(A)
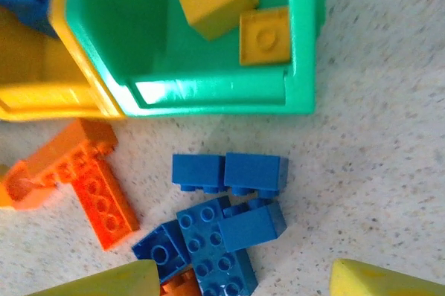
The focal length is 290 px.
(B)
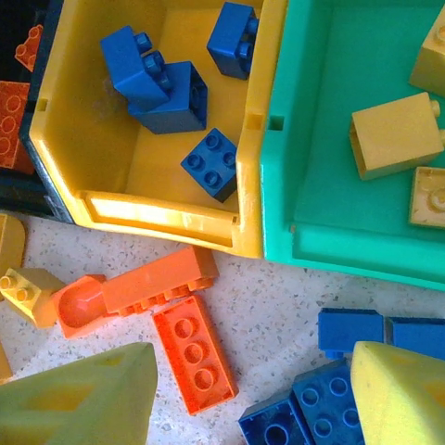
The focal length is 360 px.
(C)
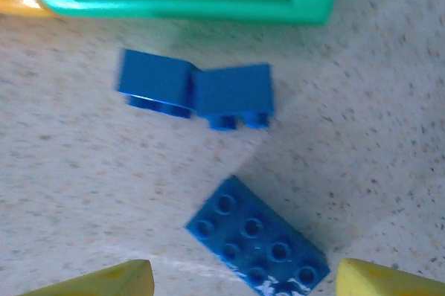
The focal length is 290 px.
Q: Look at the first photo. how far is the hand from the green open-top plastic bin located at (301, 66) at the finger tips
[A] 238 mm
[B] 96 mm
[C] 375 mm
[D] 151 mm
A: B
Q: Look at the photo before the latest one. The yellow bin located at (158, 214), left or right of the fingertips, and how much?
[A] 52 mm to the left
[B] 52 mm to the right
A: A
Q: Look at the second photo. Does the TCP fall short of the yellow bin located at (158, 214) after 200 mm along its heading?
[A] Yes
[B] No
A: B
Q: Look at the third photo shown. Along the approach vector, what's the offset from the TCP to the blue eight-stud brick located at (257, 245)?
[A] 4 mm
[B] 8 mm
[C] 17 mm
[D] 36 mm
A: D
